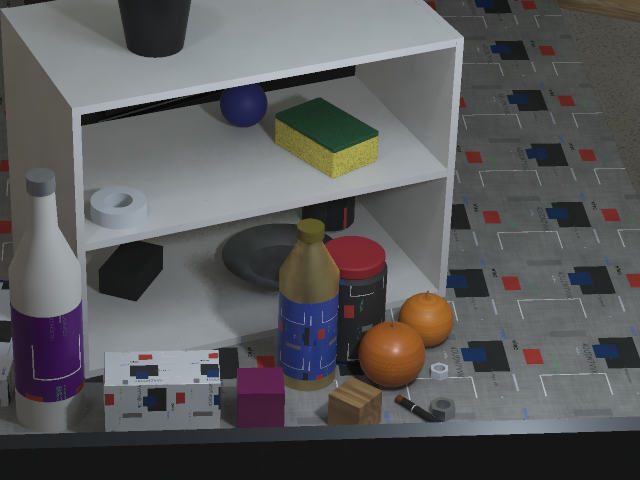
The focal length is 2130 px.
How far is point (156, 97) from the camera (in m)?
2.257
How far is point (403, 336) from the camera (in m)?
2.376
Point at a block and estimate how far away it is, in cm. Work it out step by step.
Position in the image: (260, 397)
Edges: (237, 397), (284, 397)
Apparent size = 284 − 237 = 47 px
Real size ≈ 5.1 cm
Depth = focal length × real size ÷ apparent size = 2130 × 5.1 ÷ 47 = 231.1 cm
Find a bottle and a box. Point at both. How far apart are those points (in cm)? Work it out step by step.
Bottle: pixel (46, 316), depth ≈ 224.0 cm
Box: pixel (161, 390), depth ≈ 227.4 cm
Difference across the image ≈ 14.3 cm
Depth difference = 227.4 − 224.0 = 3.4 cm
Distance = √(difference across the image² + depth difference²) = √(14.3² + 3.4²) = 14.7 cm
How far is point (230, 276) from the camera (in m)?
2.576
